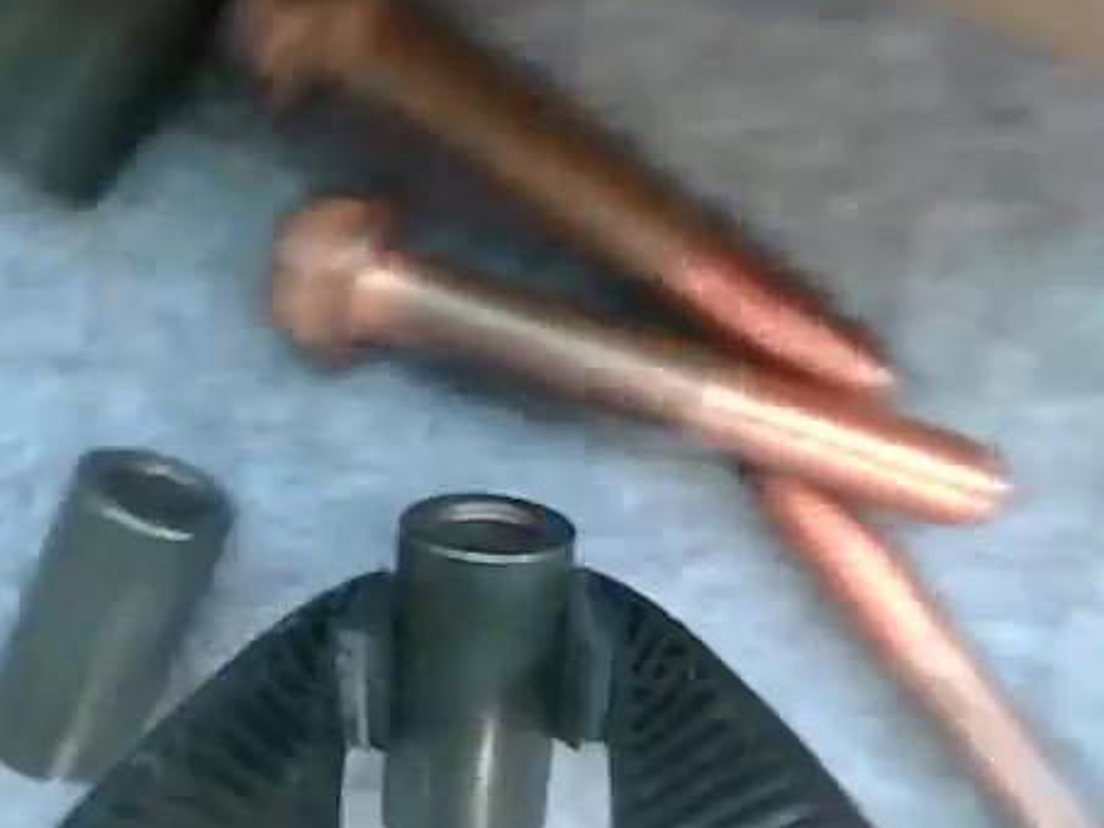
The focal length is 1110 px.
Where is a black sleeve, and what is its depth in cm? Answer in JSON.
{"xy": [476, 731], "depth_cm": 11.2}
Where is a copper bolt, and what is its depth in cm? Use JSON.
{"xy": [515, 101], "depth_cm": 10.9}
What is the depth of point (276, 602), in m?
0.134
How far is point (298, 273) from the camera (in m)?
0.115
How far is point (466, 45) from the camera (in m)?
0.113
